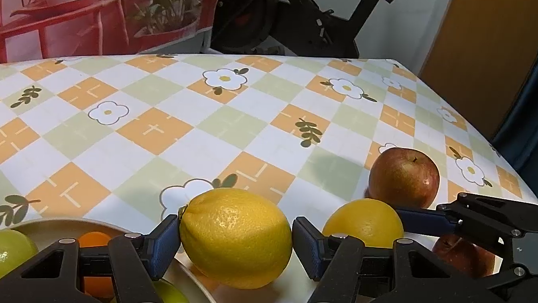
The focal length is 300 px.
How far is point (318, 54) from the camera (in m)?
1.207
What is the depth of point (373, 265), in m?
0.091
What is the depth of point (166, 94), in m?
0.338
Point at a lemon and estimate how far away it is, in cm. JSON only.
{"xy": [235, 237], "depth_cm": 13.0}
